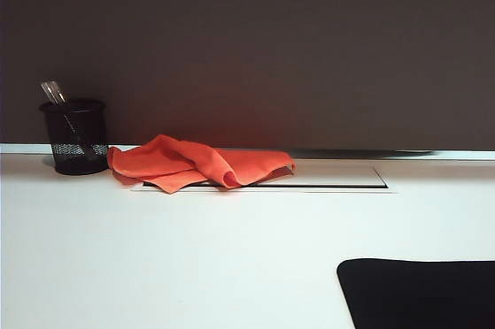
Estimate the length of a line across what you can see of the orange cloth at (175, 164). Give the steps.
Physical size ≈ 26.5 cm
Edges: (107, 155), (274, 179)
Size in pixels = √((274 − 107)² + (179 − 155)²) = 169 px
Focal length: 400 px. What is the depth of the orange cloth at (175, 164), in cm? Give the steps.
Distance = focal length × physical size ÷ size in pixels = 400 × 26.5 ÷ 169 = 62.7 cm
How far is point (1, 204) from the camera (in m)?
0.523
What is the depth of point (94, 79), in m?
0.636
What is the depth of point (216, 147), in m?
0.704
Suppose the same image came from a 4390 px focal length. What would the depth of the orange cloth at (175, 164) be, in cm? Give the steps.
Distance = focal length × physical size ÷ size in pixels = 4390 × 26.5 ÷ 169 = 688.4 cm
